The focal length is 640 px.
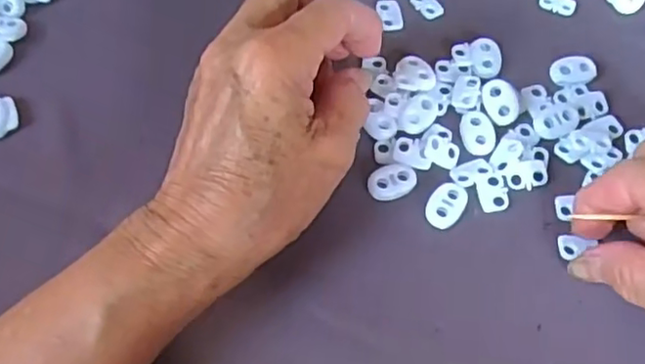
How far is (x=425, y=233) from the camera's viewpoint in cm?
28.1

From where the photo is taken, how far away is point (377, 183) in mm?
289

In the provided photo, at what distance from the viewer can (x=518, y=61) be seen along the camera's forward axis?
322 millimetres

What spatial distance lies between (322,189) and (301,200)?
0.012 meters

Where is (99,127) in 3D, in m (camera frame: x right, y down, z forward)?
(-0.107, -0.026, 0.307)

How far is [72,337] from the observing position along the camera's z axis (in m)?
0.220

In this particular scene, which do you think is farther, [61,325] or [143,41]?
[143,41]

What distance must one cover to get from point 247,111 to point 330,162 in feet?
0.130

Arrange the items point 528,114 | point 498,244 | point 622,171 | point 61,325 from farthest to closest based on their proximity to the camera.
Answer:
point 528,114, point 498,244, point 622,171, point 61,325

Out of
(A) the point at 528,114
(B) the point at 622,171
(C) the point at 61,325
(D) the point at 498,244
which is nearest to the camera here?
(C) the point at 61,325

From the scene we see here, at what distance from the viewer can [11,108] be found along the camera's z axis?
0.309 meters

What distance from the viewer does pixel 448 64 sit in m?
0.320

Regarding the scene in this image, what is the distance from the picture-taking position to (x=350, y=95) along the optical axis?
27.2cm

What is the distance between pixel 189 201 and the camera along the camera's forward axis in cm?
23.5

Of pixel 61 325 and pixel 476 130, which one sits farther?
pixel 476 130

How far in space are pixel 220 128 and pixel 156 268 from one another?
0.184 ft

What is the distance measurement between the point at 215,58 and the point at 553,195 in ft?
0.530

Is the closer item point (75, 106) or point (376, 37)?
point (376, 37)

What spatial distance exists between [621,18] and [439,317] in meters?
0.190

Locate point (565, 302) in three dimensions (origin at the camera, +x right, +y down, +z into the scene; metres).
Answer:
(0.102, 0.051, 0.268)

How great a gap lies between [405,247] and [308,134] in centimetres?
7.1

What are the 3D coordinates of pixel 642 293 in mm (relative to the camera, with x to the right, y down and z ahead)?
(121, 42, 241)

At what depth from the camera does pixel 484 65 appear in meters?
0.318
